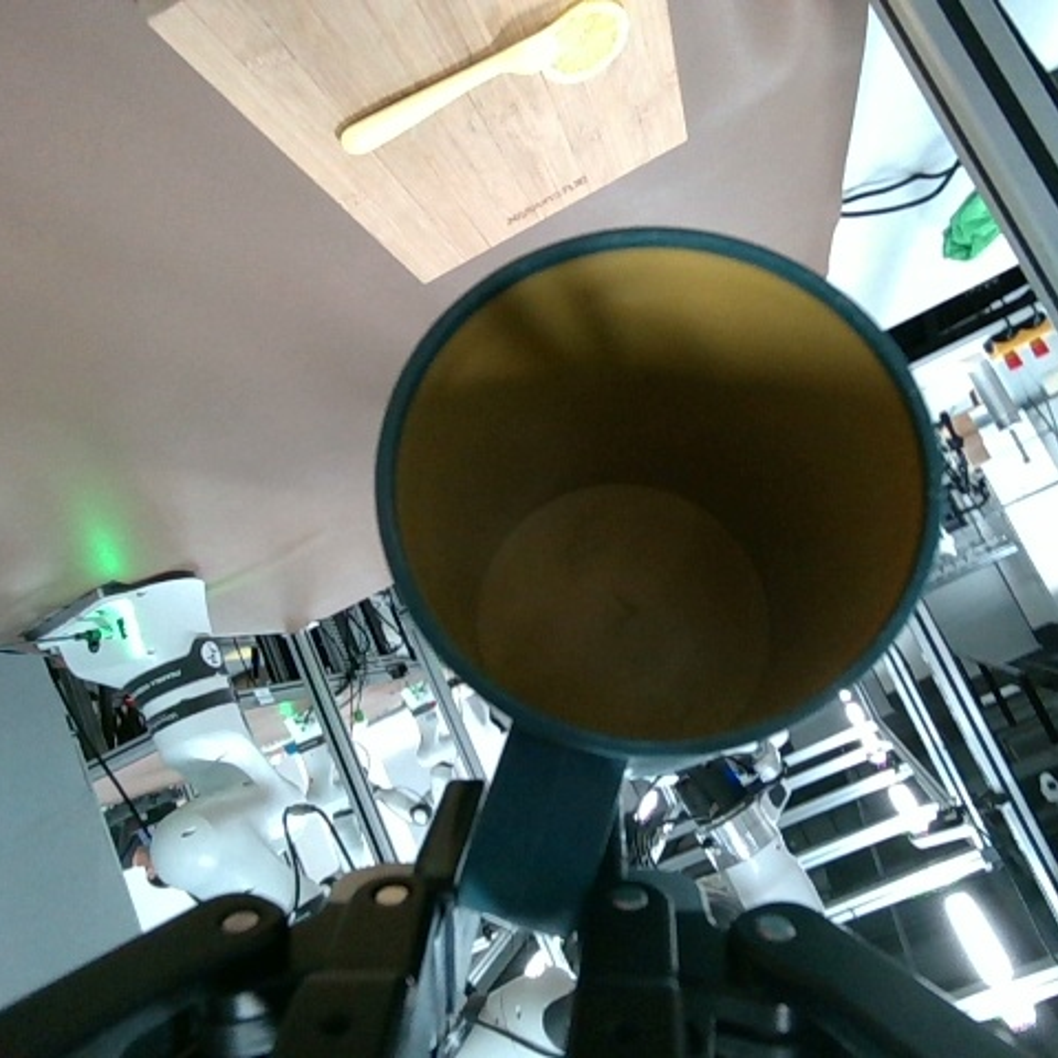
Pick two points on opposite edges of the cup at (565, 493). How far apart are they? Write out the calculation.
Actual size ≈ 7.5 cm
Endpoints: (427, 333), (772, 731)
Size in pixels = √((772 − 427)² + (731 − 333)²) = 527 px
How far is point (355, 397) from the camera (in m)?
0.878
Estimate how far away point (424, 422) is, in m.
0.131
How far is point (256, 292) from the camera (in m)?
0.630
